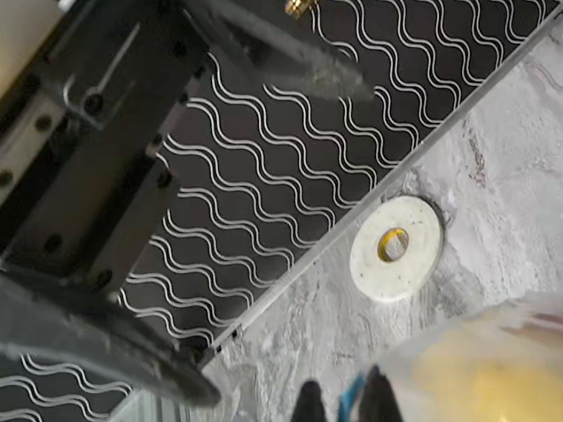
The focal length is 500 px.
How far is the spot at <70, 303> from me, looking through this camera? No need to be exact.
Somewhere near 17 cm.

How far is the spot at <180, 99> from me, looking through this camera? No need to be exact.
Somewhere near 22 cm.

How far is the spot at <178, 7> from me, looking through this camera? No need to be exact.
Somewhere near 18 cm.

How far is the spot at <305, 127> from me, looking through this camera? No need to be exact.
Somewhere near 63 cm.

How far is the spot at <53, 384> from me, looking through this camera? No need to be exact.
Somewhere near 75 cm.

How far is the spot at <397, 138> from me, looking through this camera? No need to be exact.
Somewhere near 68 cm.

